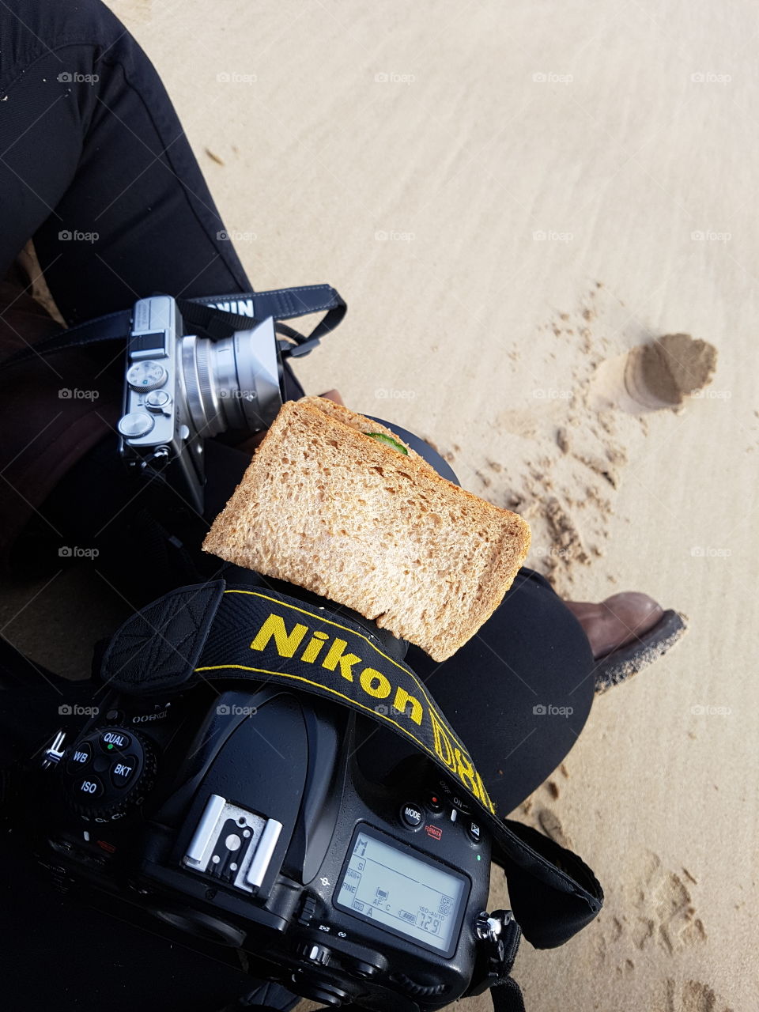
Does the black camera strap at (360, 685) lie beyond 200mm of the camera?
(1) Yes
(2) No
1
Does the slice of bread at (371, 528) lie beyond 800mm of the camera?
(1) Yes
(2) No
2
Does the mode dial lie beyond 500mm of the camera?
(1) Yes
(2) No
2
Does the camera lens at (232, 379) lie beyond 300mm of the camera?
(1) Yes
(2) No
1
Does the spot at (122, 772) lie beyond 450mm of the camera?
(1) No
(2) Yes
1
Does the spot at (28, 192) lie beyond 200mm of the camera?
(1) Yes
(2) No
1
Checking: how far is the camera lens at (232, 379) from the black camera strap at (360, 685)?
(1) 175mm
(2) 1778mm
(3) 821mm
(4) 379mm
1
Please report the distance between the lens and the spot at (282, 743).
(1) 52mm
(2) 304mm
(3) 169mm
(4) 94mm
2
